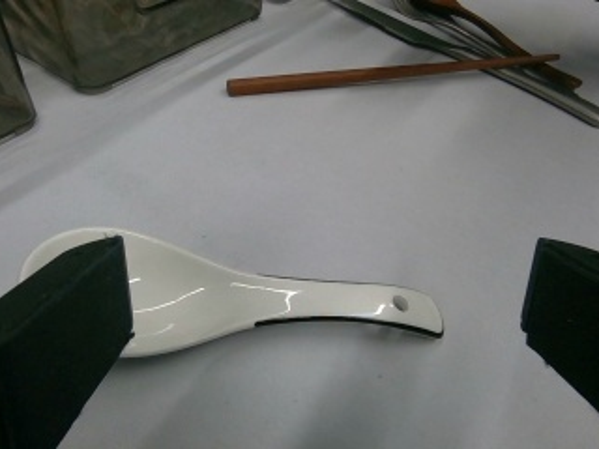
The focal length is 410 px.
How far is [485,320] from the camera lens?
0.15 meters

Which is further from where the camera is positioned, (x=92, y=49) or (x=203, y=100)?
(x=203, y=100)

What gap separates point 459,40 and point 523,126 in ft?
0.34

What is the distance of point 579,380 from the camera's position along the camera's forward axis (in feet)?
0.23

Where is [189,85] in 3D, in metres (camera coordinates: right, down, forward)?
(-0.059, -0.075, 0.216)

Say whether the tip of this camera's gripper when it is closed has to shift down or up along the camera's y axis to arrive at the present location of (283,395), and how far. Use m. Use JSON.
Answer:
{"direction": "down", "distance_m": 0.045}

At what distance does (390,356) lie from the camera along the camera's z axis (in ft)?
0.44

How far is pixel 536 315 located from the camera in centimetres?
7.8

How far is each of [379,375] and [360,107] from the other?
5.97 inches

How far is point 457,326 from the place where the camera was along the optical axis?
14.7 cm

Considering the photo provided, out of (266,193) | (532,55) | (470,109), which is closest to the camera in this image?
(266,193)

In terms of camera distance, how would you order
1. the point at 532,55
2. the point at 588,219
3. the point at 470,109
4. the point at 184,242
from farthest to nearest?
the point at 532,55
the point at 470,109
the point at 588,219
the point at 184,242

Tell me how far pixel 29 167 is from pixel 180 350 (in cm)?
10.3

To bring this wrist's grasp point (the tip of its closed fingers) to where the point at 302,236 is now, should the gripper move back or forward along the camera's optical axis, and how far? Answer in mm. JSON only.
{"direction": "forward", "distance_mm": 49}

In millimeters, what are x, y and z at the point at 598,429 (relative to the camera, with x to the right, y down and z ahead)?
(95, 66, 131)

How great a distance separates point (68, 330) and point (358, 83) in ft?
0.73

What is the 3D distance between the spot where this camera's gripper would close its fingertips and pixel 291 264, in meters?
0.04

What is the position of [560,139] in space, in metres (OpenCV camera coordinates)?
(0.156, -0.051, 0.245)

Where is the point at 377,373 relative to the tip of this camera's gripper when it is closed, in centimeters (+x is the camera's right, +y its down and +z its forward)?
(1.7, 4.1, 1.8)

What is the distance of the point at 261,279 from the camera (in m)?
0.13

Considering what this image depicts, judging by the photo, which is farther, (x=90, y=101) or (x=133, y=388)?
(x=90, y=101)

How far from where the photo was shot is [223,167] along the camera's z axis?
180 millimetres

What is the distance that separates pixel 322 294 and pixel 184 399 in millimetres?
51

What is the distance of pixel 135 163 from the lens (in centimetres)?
17.2

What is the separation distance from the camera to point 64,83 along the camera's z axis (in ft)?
0.65

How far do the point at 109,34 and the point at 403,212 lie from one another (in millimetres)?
159
